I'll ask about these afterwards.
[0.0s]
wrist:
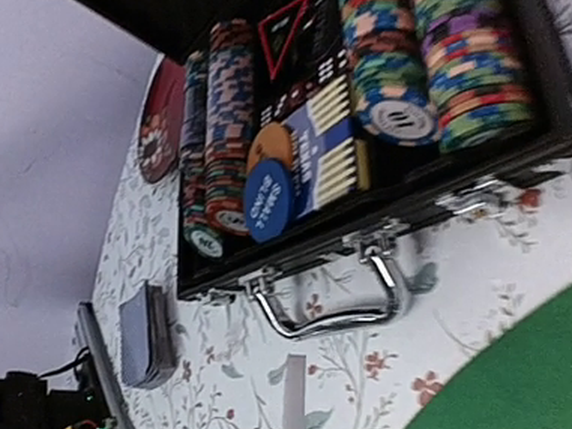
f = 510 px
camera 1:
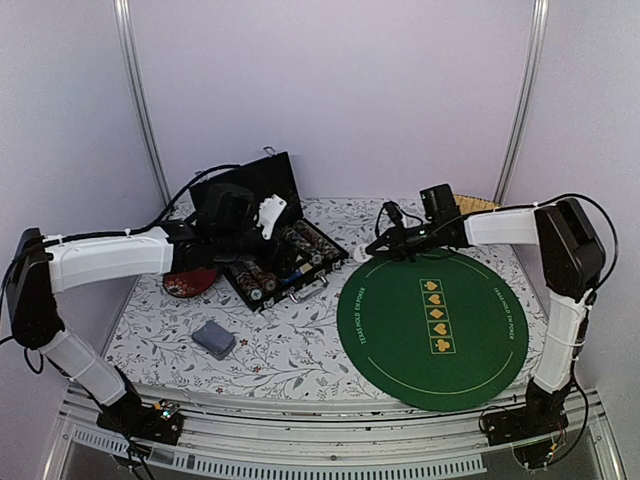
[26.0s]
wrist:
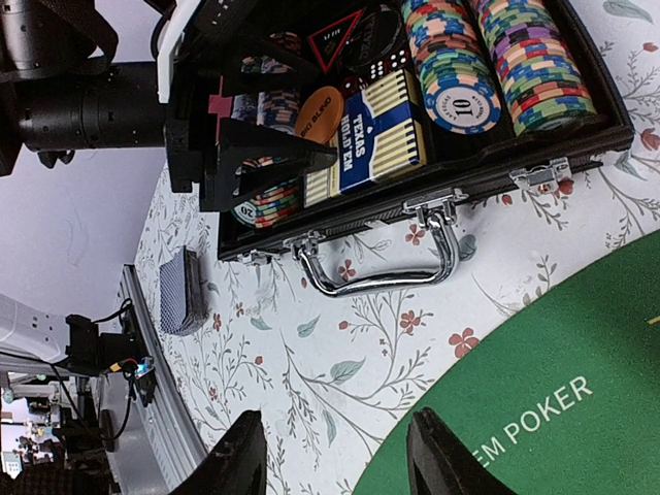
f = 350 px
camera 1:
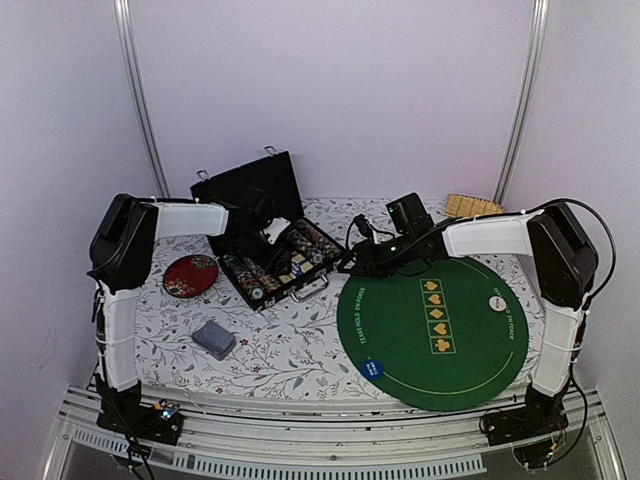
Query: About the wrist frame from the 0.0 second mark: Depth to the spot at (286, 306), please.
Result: 30.9 centimeters
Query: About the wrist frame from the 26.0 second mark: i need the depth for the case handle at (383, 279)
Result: 19.5 centimeters
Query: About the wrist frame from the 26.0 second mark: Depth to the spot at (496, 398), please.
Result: 14.8 centimeters
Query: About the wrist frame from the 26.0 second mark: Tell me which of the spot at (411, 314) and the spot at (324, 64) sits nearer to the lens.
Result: The spot at (411, 314)
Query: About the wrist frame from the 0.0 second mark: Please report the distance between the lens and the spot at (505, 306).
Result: 18.7 centimeters
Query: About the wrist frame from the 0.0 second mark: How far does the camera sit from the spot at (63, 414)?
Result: 57.0 centimeters
